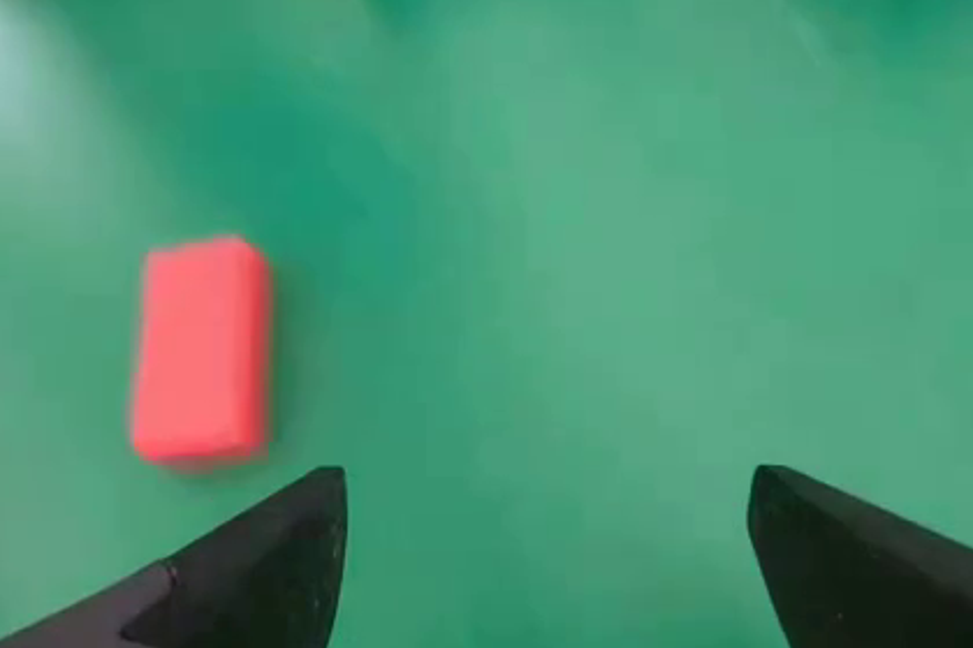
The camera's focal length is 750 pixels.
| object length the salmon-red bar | 0.06m |
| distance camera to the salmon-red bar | 0.20m |
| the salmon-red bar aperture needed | 0.03m |
